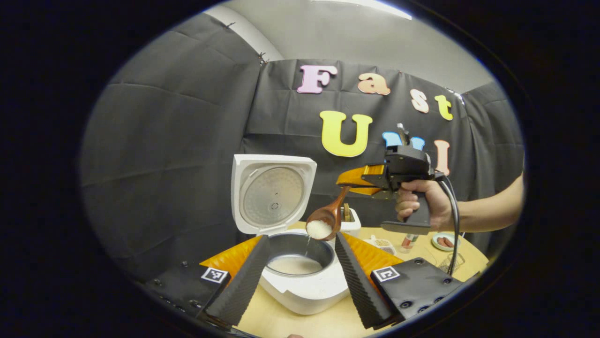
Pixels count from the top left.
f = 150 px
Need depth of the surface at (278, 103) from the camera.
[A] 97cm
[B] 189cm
A
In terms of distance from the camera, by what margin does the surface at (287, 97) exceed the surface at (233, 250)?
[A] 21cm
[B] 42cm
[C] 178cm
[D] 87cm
D
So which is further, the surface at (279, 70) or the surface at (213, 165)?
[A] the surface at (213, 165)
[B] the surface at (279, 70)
B
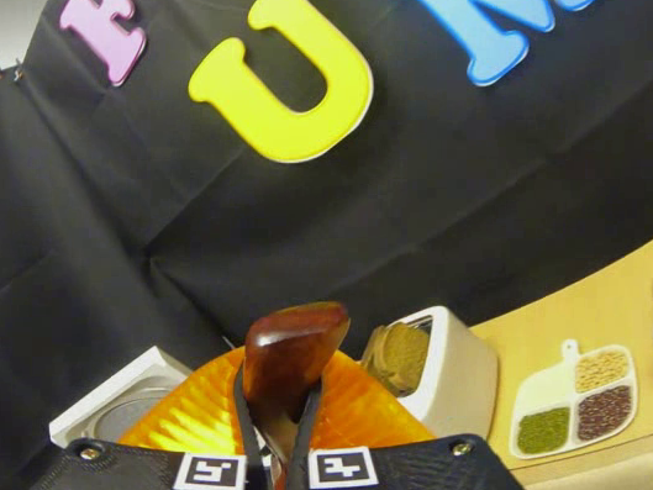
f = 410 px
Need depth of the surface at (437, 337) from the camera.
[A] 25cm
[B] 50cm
B
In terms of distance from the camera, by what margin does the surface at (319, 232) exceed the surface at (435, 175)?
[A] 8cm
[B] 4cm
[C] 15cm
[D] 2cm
C
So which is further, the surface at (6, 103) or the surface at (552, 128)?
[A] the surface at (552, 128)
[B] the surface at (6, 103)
B
